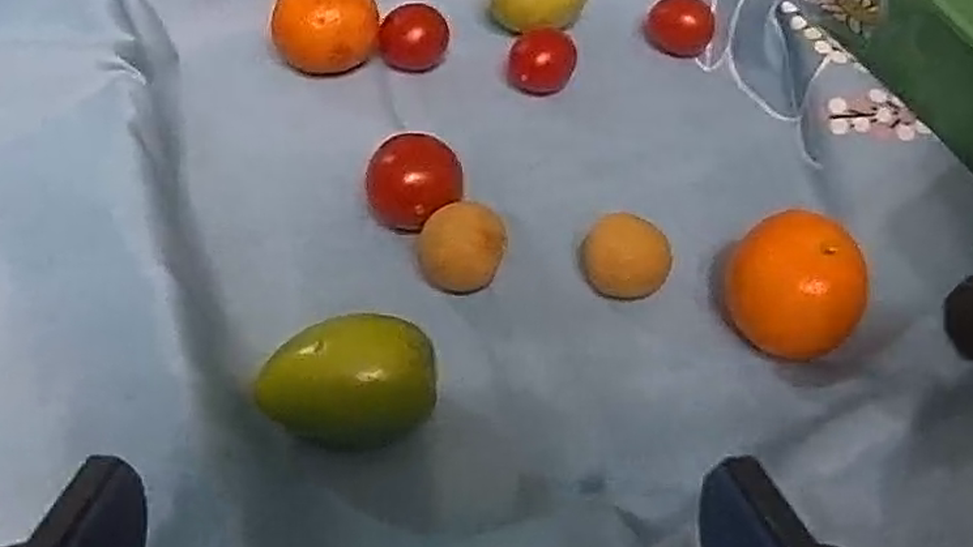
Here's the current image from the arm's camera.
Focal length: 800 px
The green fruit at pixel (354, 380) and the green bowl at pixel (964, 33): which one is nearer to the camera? It looks like the green fruit is nearer.
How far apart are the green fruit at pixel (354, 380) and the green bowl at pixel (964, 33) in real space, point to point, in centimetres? About 24.2 centimetres.
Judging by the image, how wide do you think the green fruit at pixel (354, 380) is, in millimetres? Looks like 44 millimetres.
